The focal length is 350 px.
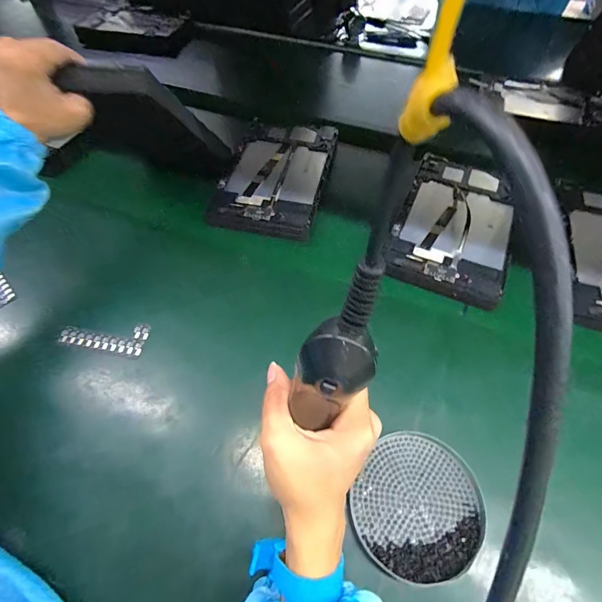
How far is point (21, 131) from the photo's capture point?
0.324 metres

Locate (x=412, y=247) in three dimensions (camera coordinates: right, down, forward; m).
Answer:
(0.141, -0.068, 0.446)

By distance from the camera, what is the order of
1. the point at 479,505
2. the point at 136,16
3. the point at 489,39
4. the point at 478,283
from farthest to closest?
the point at 489,39 → the point at 136,16 → the point at 478,283 → the point at 479,505

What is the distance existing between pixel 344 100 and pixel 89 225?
23.90 inches

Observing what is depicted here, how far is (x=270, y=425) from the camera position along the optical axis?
22.6cm

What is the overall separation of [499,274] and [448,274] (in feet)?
0.190

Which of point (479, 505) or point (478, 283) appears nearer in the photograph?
point (479, 505)

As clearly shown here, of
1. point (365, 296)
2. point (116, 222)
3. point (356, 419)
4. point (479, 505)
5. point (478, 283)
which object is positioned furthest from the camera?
point (116, 222)

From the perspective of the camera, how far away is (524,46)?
3.057ft

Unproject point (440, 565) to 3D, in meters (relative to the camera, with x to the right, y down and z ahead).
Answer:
(0.113, 0.214, 0.284)

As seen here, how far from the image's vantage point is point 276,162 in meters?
0.531

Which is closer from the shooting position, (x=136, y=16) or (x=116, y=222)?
(x=116, y=222)

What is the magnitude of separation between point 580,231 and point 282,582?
20.16 inches

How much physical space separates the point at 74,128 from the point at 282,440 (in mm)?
360

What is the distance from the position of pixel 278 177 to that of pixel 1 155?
30.7cm

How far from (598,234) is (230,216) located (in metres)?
0.475

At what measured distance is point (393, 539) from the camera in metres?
0.296

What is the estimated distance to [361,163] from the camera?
2.086ft

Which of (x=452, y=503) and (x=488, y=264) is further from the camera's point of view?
(x=488, y=264)

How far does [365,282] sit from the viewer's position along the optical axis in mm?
129

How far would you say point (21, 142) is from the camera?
32.4 centimetres

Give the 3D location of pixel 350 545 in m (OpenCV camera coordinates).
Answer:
(0.042, 0.206, 0.297)

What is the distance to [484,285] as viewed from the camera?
41.3cm
